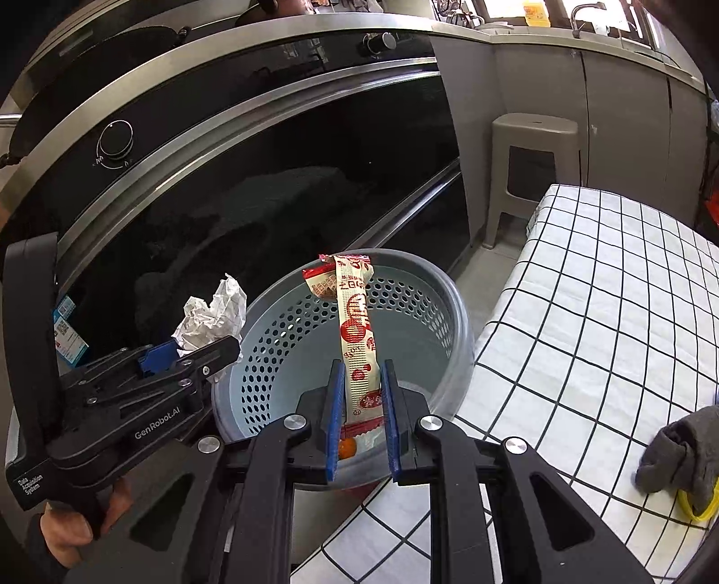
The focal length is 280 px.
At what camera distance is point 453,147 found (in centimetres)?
60.4

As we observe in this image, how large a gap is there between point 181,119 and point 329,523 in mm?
730

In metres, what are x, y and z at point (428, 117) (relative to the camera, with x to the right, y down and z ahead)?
(0.149, -0.423, 0.500)

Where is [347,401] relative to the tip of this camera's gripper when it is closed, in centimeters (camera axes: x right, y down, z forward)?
(-0.7, 0.7, -0.7)

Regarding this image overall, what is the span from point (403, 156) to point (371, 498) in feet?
1.834

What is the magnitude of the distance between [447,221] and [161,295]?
0.676m

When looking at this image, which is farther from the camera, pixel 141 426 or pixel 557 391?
pixel 557 391

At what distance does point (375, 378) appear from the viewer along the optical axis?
0.412ft

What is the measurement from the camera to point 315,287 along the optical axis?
0.170m

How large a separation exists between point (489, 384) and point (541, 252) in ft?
0.586

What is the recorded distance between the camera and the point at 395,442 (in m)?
0.074

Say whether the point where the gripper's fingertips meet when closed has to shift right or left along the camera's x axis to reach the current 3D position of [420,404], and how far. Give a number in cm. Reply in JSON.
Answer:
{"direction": "right", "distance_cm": 1.9}

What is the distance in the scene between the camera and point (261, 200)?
0.339 meters

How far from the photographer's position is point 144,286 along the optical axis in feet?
0.870

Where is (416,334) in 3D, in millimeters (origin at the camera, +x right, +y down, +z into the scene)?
(72, 35, 357)

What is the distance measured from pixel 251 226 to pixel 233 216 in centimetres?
3.0

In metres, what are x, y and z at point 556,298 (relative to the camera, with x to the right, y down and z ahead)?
(0.190, -0.008, 0.221)

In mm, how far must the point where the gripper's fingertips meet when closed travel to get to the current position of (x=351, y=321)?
31

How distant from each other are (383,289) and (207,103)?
1.087 feet

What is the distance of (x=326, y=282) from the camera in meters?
0.169

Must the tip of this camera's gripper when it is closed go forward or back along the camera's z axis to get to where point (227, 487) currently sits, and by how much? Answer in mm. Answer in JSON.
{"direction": "back", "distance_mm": 71}

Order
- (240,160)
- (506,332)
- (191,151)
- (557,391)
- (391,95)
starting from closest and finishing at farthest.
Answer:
(557,391) < (506,332) < (191,151) < (240,160) < (391,95)

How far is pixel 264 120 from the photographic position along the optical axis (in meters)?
0.293

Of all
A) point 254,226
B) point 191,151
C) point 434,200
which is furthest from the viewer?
point 434,200

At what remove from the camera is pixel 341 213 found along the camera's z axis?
0.447 m

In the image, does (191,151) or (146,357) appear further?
(191,151)
